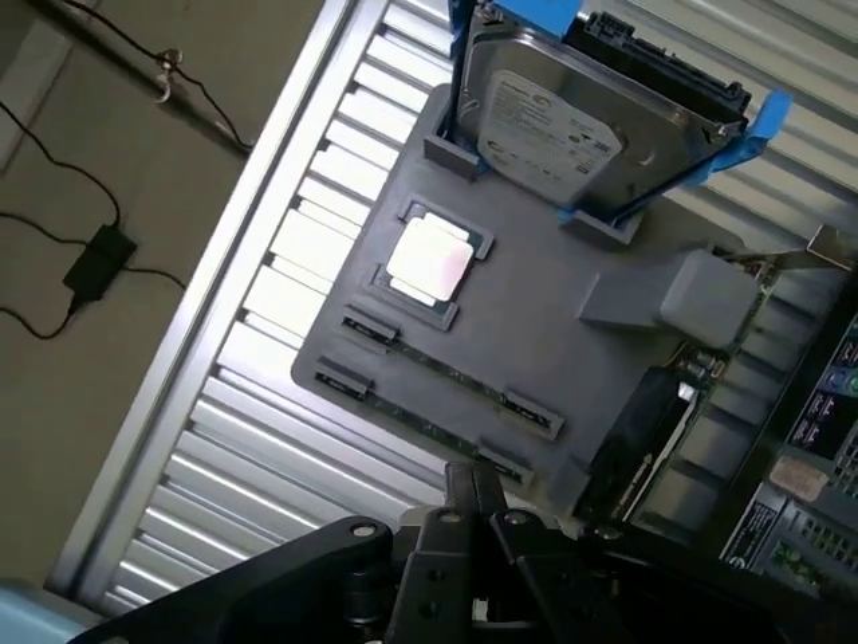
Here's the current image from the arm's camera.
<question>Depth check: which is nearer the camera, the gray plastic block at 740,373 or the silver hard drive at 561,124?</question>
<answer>silver hard drive</answer>
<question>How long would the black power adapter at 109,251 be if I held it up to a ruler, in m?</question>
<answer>0.194</answer>
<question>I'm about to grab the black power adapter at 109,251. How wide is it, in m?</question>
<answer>0.094</answer>
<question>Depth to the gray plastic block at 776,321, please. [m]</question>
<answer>0.331</answer>
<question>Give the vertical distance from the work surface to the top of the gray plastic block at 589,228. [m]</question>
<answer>0.047</answer>
